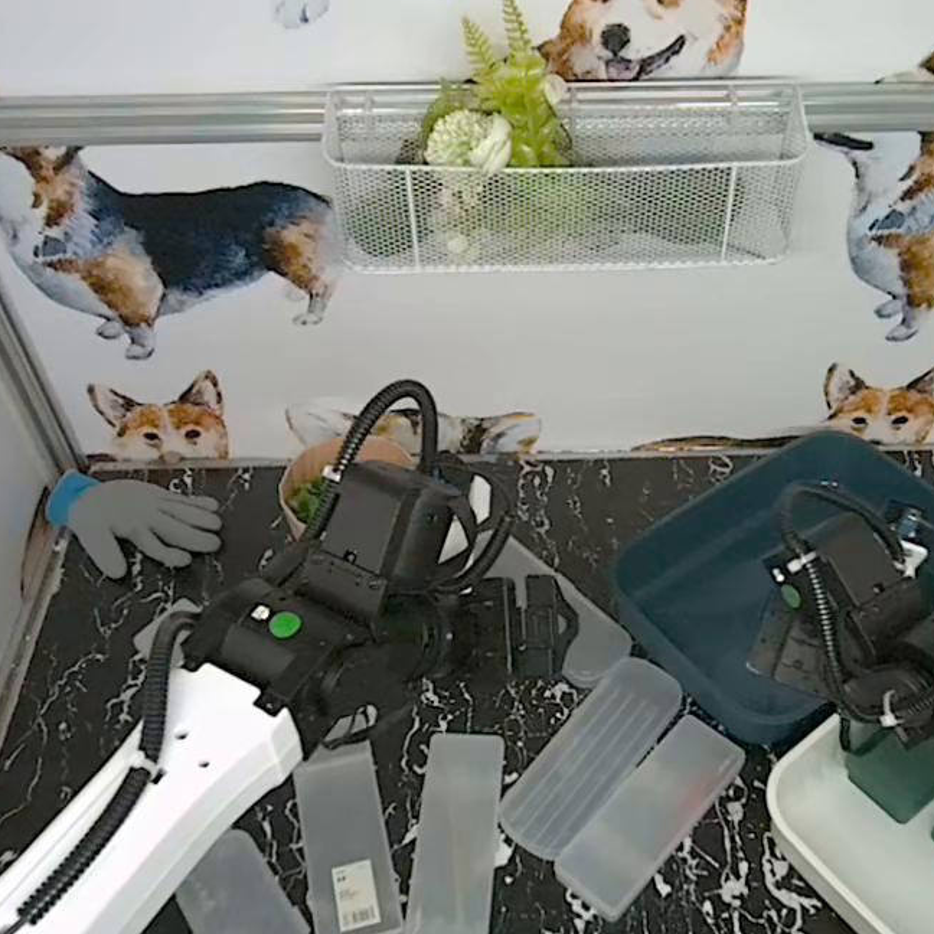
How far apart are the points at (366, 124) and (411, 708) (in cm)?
53.0
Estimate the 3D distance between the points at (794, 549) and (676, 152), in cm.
49.0
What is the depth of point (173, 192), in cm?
102.9
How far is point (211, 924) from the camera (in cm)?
88.9
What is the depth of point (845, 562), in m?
0.626
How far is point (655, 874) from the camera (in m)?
0.914
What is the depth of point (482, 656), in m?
0.677
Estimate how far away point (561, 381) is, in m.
1.228
